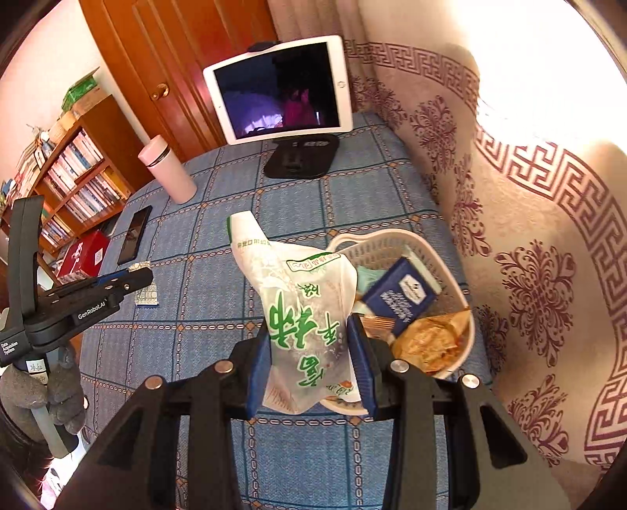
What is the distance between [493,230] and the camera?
0.185 m

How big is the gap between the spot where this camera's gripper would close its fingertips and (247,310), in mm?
216

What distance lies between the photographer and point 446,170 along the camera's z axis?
0.322 meters

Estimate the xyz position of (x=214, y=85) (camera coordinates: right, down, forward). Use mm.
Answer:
(-169, -301, 311)

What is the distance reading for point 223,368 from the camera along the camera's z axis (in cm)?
7.4

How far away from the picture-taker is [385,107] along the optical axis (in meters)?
0.402

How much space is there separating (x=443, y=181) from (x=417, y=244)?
0.191 m

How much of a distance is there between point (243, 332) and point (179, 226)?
0.932 ft

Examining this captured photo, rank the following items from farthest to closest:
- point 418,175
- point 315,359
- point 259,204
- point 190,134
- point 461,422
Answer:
1. point 190,134
2. point 259,204
3. point 418,175
4. point 315,359
5. point 461,422

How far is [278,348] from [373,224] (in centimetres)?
27.8

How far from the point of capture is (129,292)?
17.2cm

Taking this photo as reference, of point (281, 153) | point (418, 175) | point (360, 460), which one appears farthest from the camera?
point (281, 153)

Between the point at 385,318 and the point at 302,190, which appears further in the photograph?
the point at 302,190

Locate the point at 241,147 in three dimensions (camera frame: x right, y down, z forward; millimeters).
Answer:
(-178, -284, 546)

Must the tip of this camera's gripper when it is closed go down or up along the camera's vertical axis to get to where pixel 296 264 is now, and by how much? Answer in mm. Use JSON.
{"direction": "up", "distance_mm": 34}

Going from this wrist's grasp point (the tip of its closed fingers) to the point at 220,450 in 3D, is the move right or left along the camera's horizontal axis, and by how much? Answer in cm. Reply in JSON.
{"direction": "left", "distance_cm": 2.4}

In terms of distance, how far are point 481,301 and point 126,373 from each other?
596 mm

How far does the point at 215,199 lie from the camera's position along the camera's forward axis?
461mm

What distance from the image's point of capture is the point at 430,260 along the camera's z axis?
0.231m

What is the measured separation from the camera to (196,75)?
68.8 centimetres

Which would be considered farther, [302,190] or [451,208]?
[302,190]

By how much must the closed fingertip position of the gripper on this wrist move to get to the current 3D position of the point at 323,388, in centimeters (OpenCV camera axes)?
(0.5, 3.5, -1.0)

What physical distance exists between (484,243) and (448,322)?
3.77 inches

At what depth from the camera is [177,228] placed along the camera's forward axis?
0.447m

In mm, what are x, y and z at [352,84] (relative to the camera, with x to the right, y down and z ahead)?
(99, -432, 477)

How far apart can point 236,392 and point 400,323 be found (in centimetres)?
17.8

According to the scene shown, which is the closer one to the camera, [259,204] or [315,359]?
[315,359]
